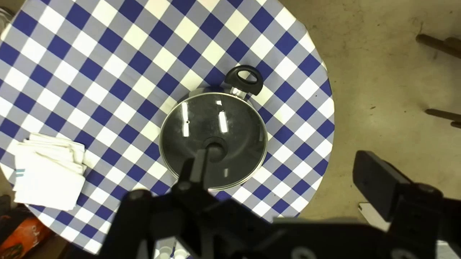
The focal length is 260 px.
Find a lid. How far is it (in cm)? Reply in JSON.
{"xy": [213, 122], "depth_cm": 64.0}
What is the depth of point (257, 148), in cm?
63.8
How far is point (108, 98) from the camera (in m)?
0.668
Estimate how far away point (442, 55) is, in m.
1.422
